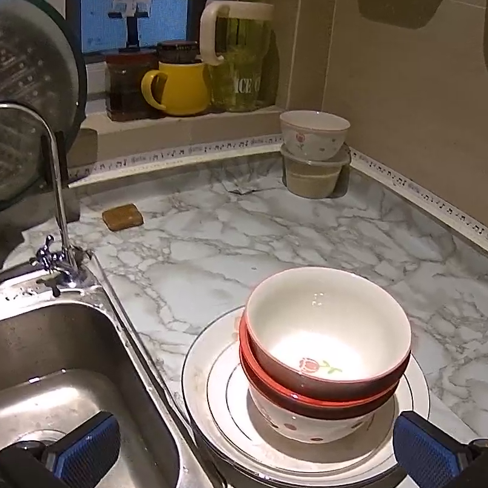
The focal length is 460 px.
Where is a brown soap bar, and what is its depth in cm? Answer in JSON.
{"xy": [122, 217], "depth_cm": 61.7}
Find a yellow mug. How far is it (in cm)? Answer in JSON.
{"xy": [182, 86], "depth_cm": 62.0}
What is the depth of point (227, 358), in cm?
40.0
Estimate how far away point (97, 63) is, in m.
0.59
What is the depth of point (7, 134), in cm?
49.9
